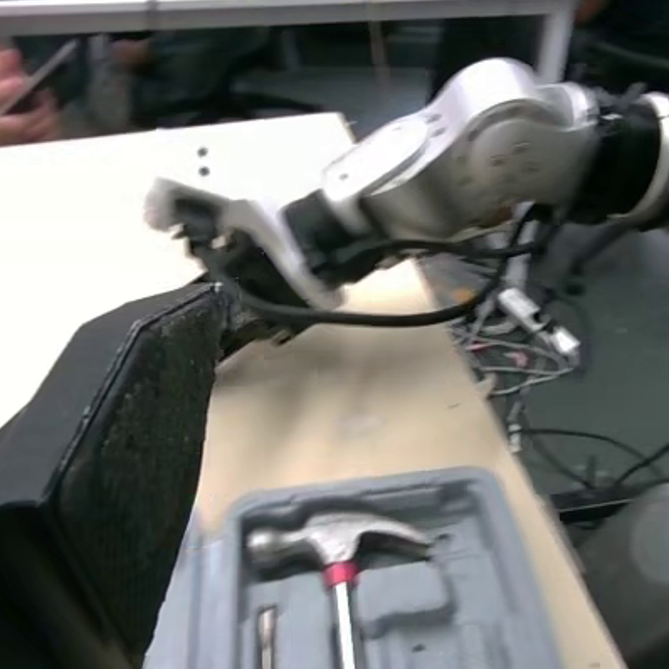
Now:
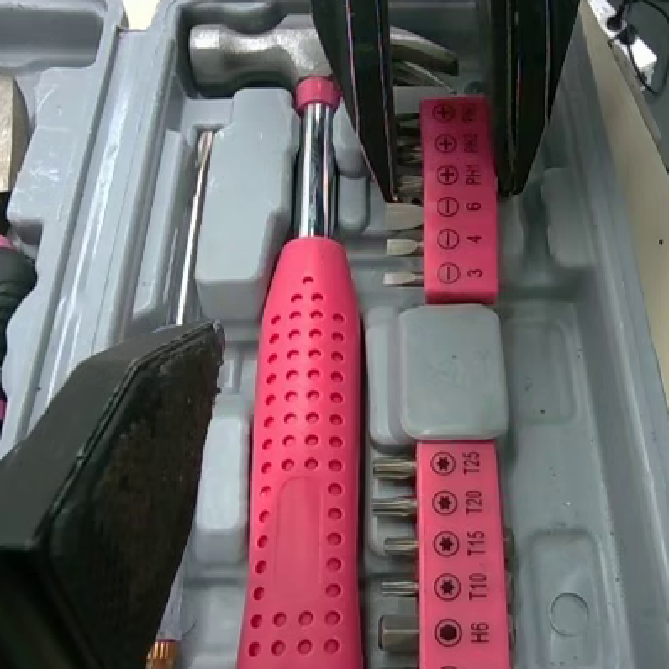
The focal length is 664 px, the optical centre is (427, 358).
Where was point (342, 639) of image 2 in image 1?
out of view
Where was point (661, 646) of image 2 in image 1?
out of view
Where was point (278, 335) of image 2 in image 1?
out of view
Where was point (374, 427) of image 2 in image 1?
out of view
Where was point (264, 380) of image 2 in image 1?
out of view
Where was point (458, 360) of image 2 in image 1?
out of view
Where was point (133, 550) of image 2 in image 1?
on the gripper
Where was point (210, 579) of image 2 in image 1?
out of view
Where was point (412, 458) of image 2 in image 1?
out of view
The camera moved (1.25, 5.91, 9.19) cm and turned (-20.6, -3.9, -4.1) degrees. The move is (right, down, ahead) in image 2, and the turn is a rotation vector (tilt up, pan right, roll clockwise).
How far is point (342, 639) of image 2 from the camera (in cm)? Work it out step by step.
Match in image 1: out of view, so can't triangulate
Estimated depth: about 10.9 cm
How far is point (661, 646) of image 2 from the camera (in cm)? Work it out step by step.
Match in image 1: out of view, so can't triangulate
Estimated depth: about 11.1 cm
